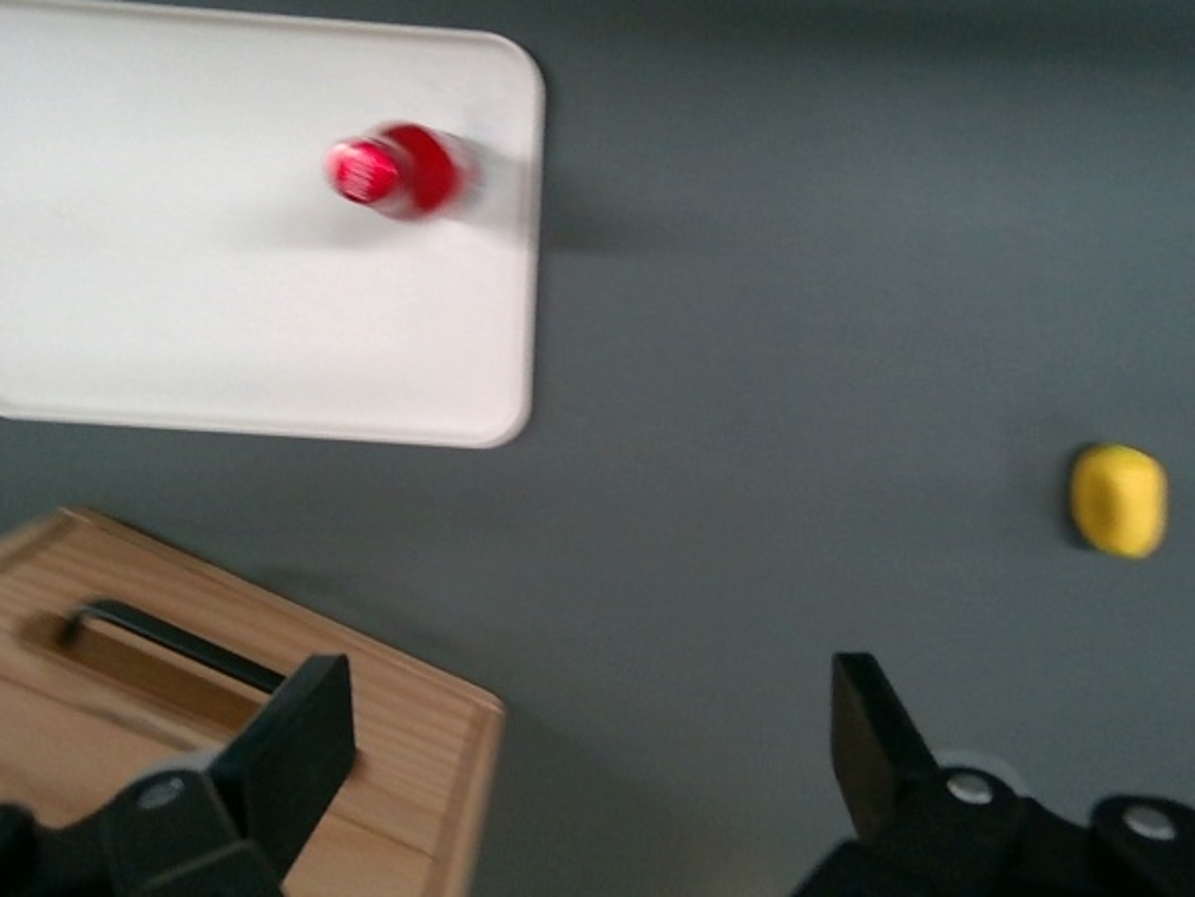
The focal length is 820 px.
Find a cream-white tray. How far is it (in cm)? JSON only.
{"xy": [180, 286], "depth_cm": 53.7}
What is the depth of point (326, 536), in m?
0.583
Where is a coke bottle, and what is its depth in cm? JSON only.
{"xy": [396, 172], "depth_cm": 38.5}
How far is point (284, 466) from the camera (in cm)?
57.0
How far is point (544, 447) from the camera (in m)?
0.574
